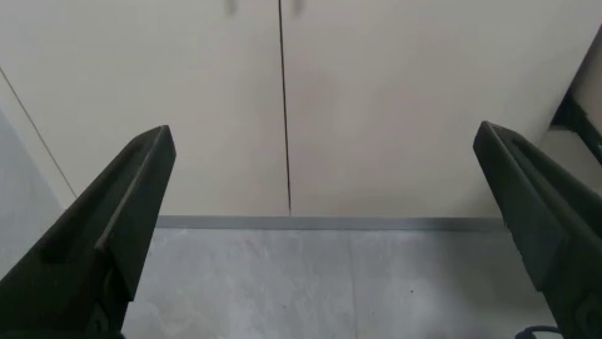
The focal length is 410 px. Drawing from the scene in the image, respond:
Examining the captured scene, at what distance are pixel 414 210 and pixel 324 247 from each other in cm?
19.8

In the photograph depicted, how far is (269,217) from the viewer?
0.77 meters

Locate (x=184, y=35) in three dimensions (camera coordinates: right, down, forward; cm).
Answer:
(-15.0, -17.2, 51.5)

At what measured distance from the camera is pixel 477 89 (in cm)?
57.4

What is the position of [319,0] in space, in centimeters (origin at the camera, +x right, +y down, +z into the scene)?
(2.2, -20.4, 48.4)

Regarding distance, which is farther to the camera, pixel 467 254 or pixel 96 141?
pixel 467 254

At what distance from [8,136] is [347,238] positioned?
0.62 meters

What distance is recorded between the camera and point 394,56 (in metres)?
0.54

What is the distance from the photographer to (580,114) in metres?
0.58

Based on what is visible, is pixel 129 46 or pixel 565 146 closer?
pixel 129 46

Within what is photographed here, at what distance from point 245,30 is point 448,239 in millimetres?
601

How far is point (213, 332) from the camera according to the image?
2.362 ft

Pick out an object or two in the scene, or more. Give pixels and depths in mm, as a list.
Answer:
- cabinet doors (285, 50): 530 mm

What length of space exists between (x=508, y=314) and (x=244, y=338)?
0.47 m

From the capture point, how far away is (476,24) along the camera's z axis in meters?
0.51

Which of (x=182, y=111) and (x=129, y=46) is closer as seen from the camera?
(x=129, y=46)

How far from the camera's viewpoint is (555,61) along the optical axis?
544mm

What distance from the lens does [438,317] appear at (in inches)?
29.03
